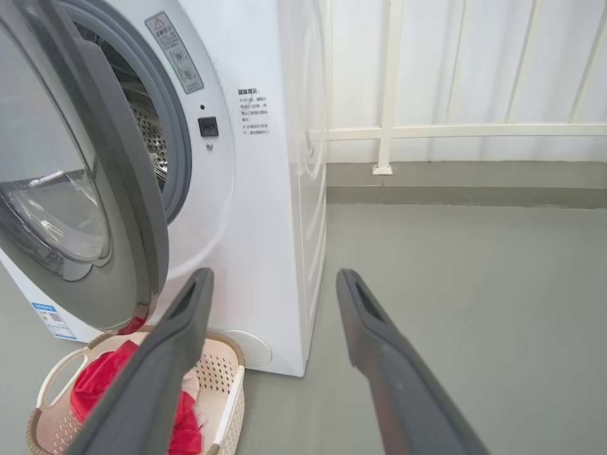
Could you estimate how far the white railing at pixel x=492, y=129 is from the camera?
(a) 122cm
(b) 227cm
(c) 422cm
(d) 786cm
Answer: (a)
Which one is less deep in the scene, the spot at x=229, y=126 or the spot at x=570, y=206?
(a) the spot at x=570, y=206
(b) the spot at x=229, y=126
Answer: (b)
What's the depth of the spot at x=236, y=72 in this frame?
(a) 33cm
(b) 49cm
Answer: (a)
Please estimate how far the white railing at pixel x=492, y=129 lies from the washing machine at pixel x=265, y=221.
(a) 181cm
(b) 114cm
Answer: (b)
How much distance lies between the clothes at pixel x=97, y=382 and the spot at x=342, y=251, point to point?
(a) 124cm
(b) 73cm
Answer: (b)
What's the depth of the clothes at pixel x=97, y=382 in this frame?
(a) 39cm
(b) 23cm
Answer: (a)
